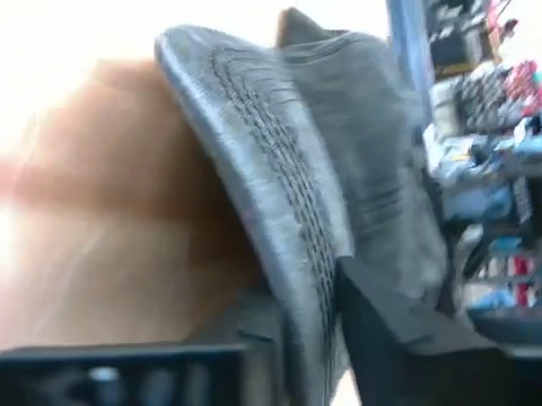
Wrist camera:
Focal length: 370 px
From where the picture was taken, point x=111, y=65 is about 10.7 centimeters away.
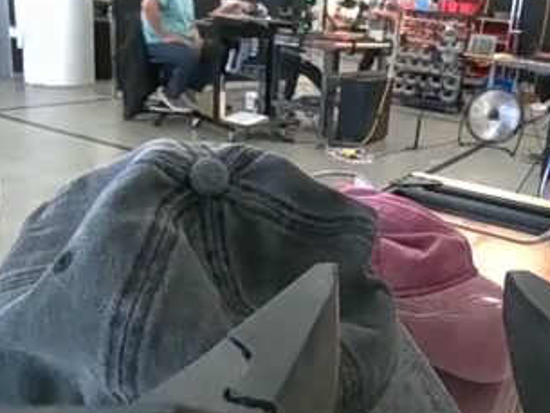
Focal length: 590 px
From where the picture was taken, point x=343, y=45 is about 368.5 centimeters away.
